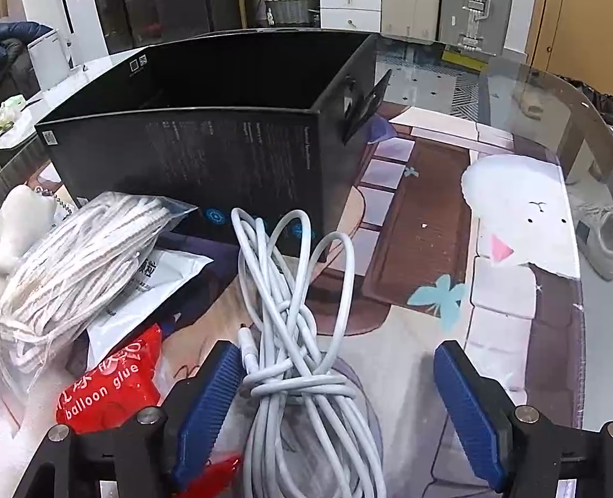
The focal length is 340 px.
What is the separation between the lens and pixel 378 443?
0.334 ft

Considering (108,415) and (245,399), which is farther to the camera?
(245,399)

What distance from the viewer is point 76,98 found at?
0.163 metres

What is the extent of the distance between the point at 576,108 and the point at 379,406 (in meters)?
0.450

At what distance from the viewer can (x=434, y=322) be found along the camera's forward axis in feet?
0.429

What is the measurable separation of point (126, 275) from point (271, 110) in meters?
0.083

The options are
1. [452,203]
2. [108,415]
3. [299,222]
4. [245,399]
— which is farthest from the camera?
[452,203]

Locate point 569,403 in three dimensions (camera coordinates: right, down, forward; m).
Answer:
(0.106, 0.063, 0.097)

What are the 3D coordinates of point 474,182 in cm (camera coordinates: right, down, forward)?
(10.2, -4.2, 18.8)

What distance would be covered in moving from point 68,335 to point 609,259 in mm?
286

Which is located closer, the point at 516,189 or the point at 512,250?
the point at 512,250

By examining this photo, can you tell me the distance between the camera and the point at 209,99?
21.9 centimetres

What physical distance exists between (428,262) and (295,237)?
0.062 m

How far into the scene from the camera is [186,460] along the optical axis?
0.061 m

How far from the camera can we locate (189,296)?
149mm

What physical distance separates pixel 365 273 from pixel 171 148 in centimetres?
9.9

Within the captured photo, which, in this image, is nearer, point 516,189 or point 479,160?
point 516,189

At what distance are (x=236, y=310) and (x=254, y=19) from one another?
2449 millimetres

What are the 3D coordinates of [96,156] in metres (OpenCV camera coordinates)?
(-0.107, -0.047, 0.144)

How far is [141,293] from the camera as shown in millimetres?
131

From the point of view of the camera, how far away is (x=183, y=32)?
192.9 centimetres

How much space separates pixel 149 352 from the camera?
0.365 feet

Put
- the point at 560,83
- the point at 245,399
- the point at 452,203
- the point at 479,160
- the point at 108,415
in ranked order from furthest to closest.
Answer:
the point at 560,83, the point at 479,160, the point at 452,203, the point at 245,399, the point at 108,415
